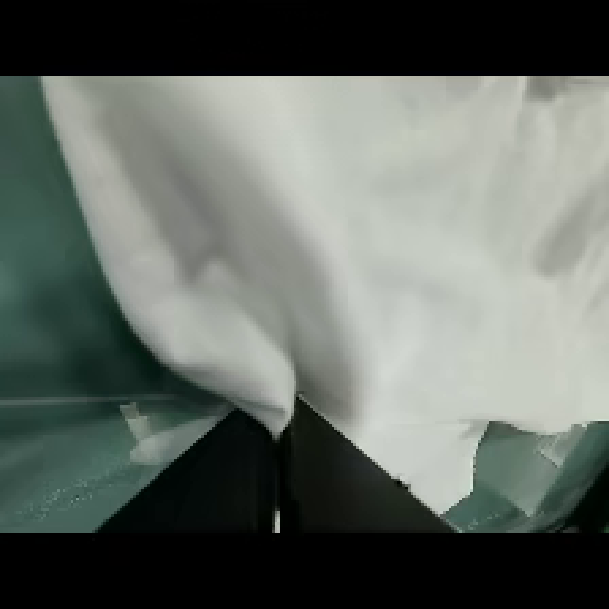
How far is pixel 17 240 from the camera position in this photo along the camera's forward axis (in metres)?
0.106

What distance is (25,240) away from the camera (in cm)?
10.7
